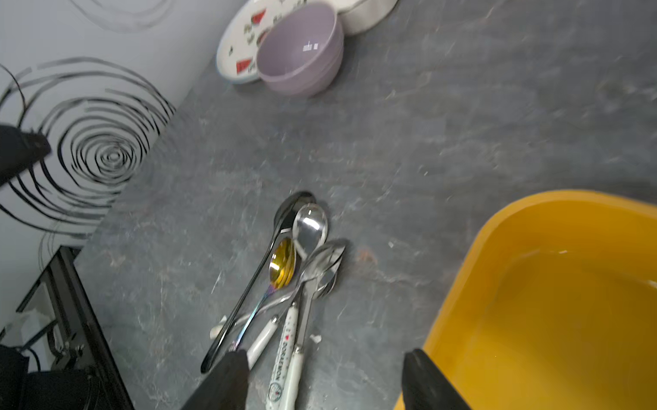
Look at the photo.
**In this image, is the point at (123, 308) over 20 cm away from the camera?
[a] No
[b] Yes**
b

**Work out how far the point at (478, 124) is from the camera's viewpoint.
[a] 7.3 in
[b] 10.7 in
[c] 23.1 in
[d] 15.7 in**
b

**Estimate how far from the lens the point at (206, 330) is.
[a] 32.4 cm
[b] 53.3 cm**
a

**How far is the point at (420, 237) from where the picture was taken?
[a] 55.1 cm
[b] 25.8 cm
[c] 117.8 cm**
b

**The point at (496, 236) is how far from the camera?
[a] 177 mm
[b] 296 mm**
a

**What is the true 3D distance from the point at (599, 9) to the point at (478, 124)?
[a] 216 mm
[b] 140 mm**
b

